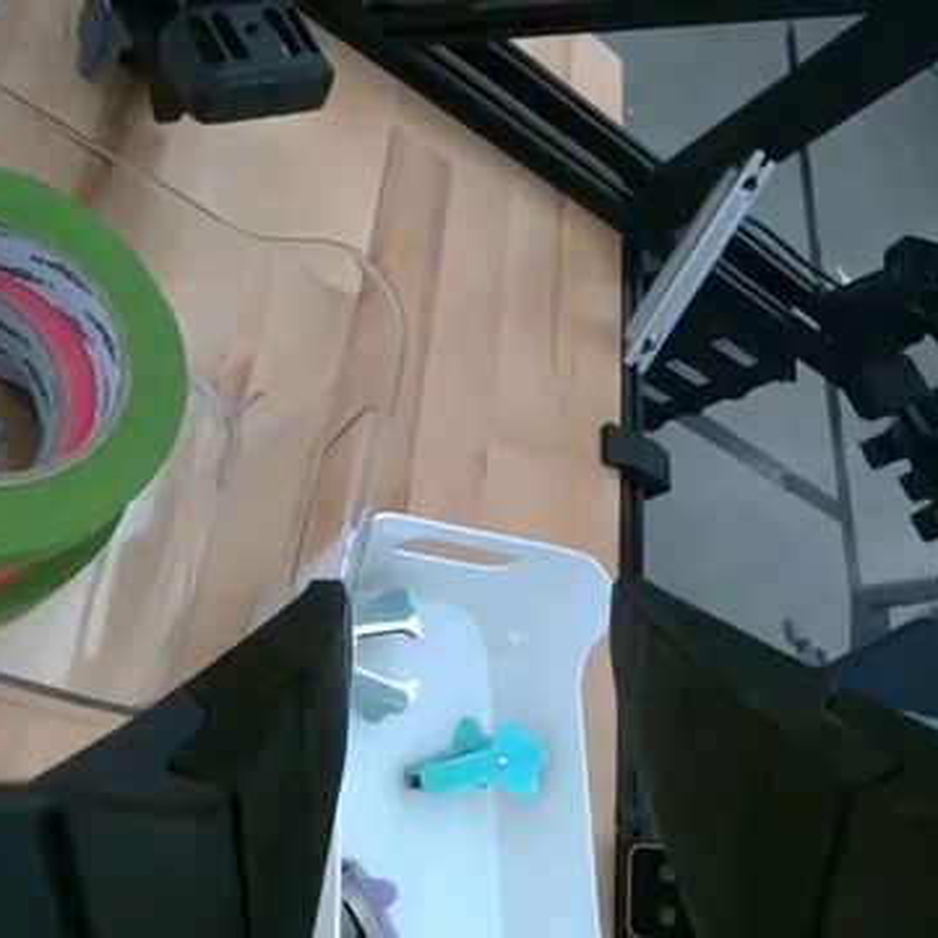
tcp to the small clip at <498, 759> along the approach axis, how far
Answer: 19.6 cm
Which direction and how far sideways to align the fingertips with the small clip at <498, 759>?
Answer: 2.6 cm right
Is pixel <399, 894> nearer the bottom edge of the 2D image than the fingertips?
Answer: yes
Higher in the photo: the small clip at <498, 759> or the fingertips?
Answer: the fingertips
